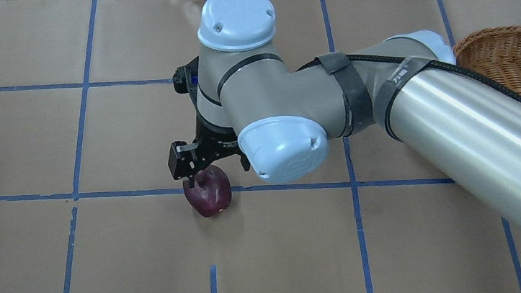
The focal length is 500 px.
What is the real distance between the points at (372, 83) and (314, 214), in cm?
40.8
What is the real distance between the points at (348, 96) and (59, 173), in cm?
59.4
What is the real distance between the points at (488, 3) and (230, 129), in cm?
74.2
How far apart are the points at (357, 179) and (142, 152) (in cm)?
38.6
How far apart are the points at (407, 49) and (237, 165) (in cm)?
44.9
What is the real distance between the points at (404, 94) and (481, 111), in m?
0.076
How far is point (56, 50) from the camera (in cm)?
103.7
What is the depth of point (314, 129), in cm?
46.0
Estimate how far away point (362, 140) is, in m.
0.909
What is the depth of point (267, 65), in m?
0.487
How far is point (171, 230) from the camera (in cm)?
86.1
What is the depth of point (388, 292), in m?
0.796
